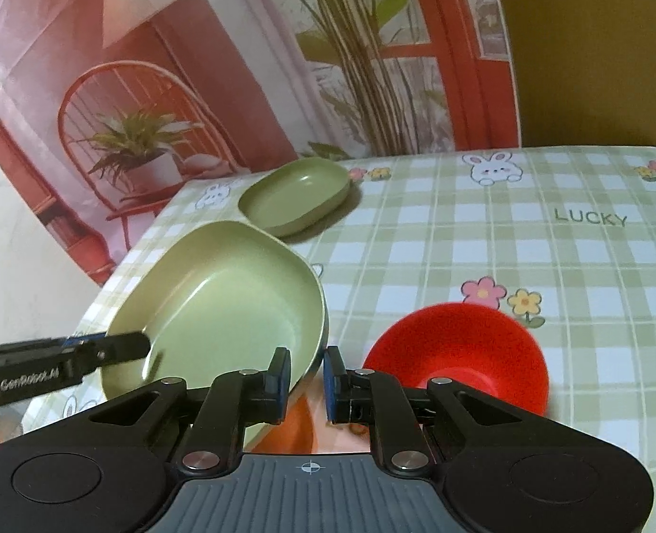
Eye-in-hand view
As for the surface at <167, 181> and the red bowl located at <458, 357>, the farther away is the surface at <167, 181>.
The Euclidean distance from the red bowl located at <458, 357> to the surface at <379, 183> measures 0.301 meters.
Of the surface at <116, 257> and the surface at <286, 13>, the one with the larger depth is the surface at <116, 257>.
Comparing the surface at <551, 15> and the surface at <307, 71>, the smaller distance from the camera belongs to the surface at <551, 15>.
